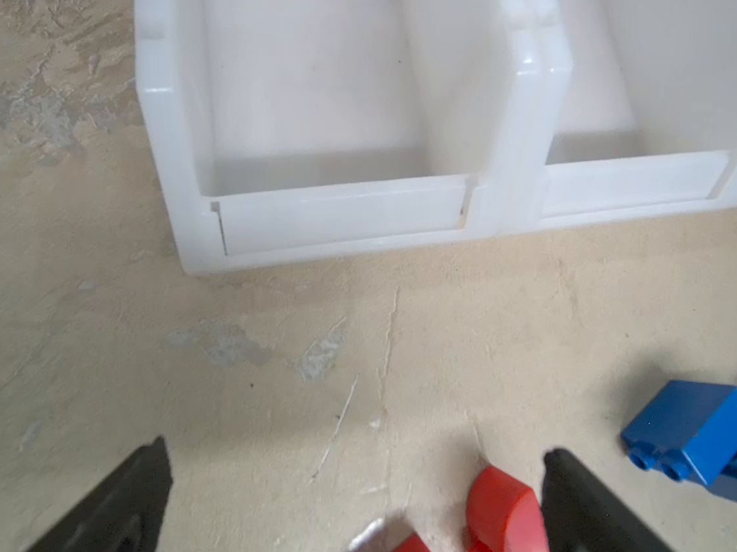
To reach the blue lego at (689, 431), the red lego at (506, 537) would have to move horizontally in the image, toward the right.
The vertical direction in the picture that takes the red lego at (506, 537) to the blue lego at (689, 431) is up.
